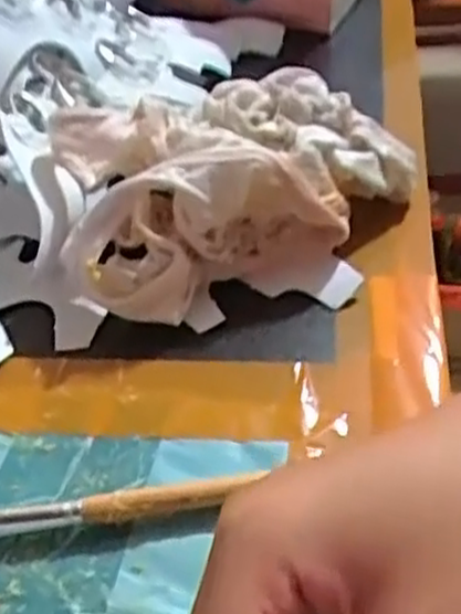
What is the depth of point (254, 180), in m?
0.362
